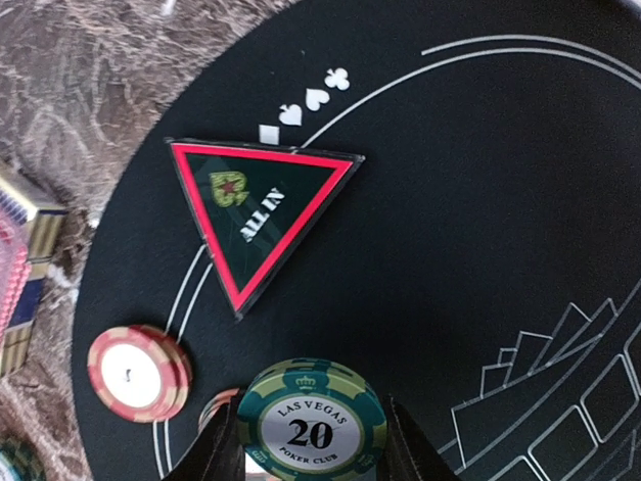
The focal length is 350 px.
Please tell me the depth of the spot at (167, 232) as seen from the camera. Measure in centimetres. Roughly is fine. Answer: approximately 12 cm
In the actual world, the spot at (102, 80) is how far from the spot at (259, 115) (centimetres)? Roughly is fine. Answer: approximately 8 cm
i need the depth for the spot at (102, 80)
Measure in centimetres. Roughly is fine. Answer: approximately 12 cm
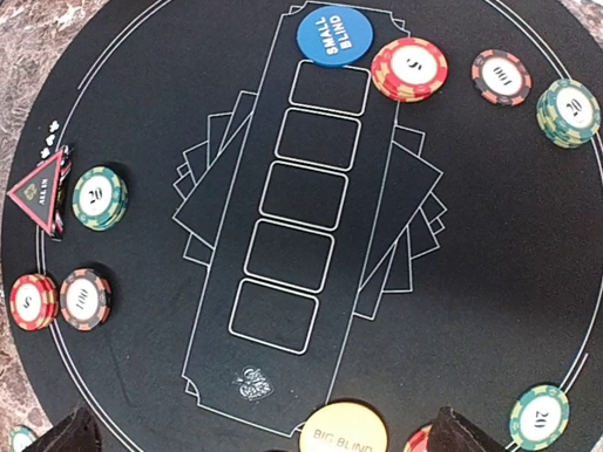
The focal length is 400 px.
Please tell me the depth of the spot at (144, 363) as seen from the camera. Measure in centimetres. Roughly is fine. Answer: approximately 23 cm
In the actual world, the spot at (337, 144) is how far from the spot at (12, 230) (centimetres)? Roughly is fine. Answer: approximately 25 cm
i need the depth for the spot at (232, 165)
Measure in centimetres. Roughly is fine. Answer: approximately 24 cm
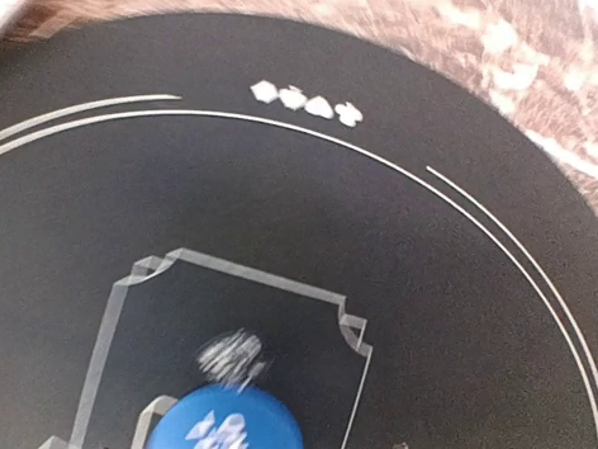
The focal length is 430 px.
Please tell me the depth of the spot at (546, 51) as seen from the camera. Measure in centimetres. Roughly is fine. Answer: approximately 19 cm
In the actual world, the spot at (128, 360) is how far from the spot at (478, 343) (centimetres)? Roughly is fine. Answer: approximately 12 cm
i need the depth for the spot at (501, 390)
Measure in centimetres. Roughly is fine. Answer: approximately 14 cm
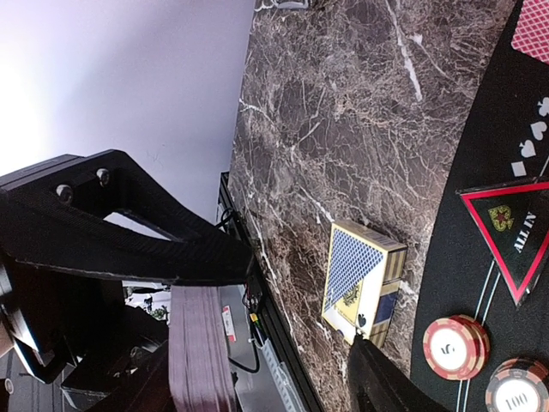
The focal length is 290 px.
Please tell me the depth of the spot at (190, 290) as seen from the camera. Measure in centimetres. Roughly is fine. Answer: approximately 8 cm
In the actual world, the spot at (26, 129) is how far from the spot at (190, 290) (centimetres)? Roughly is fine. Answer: approximately 59 cm
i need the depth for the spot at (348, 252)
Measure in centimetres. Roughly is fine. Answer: approximately 21 cm
